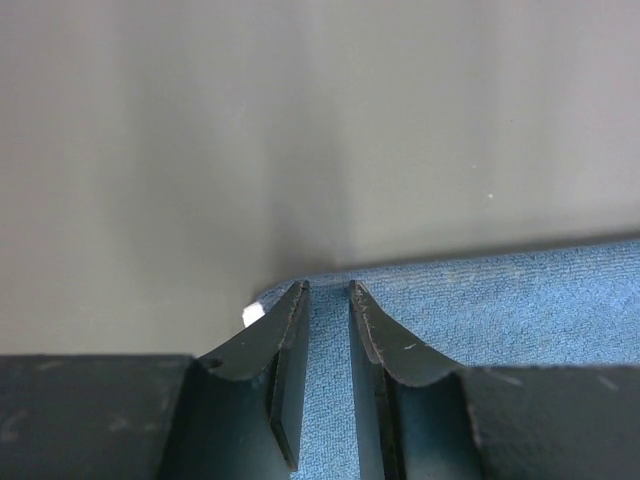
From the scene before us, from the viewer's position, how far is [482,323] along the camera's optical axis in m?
0.169

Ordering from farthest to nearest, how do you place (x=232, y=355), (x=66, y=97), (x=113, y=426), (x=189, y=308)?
(x=189, y=308)
(x=66, y=97)
(x=232, y=355)
(x=113, y=426)

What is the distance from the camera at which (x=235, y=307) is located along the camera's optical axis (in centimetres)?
15.1

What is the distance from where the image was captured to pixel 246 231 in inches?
5.76

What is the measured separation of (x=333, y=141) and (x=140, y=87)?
69 millimetres

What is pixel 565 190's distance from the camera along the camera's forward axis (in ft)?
0.584

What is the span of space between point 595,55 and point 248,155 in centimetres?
15.6

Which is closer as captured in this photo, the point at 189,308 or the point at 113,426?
the point at 113,426

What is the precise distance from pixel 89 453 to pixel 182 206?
0.387 feet

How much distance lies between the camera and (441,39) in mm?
150

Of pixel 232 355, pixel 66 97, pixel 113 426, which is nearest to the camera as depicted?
pixel 113 426

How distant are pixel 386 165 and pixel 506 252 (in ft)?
0.234

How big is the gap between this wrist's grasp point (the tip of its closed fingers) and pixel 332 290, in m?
0.006

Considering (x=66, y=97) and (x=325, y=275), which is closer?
(x=66, y=97)

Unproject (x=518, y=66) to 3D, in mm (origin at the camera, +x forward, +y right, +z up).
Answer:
(160, 80, 72)

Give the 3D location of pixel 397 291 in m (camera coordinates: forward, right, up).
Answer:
(0.160, 0.030, -0.021)

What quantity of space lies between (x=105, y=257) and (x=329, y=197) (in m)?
0.083

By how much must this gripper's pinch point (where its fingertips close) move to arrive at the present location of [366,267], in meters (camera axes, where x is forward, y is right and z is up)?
(0.012, 0.016, 0.008)

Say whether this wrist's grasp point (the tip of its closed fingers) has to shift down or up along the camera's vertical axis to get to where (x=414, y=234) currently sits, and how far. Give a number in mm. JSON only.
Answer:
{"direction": "up", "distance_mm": 22}

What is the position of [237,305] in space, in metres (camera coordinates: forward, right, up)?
(0.151, -0.034, -0.025)

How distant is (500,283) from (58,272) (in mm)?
171

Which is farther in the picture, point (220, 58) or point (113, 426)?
point (220, 58)

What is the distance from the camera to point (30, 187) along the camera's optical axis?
126mm

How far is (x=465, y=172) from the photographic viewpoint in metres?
0.164

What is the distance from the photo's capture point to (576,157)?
0.176 m

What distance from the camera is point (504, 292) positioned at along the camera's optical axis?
16.9 centimetres

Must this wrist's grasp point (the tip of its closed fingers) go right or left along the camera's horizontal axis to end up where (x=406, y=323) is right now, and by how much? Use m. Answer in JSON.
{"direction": "right", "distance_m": 0.033}
